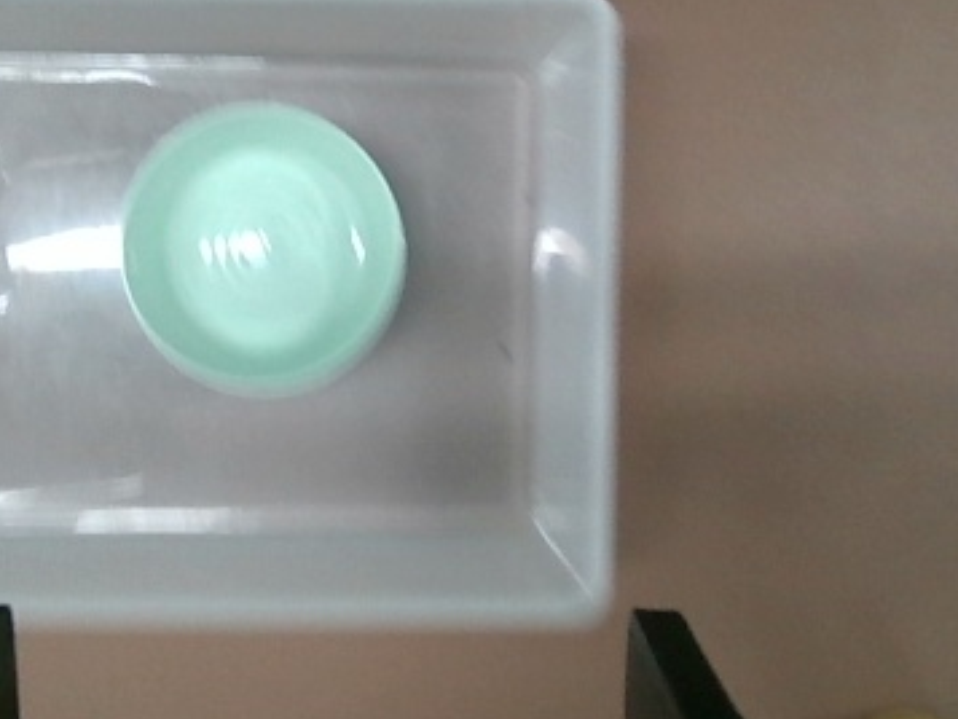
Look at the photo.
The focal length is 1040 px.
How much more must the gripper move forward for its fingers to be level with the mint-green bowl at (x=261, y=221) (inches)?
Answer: Measured along the approach axis, the fingertips are short of the mint-green bowl at (x=261, y=221) by 12.8 in.
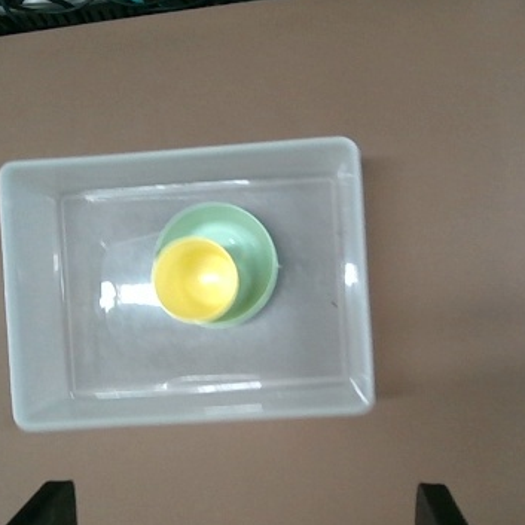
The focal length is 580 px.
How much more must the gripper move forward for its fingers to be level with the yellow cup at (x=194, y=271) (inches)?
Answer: Measured along the approach axis, the fingertips are short of the yellow cup at (x=194, y=271) by 14.5 in.
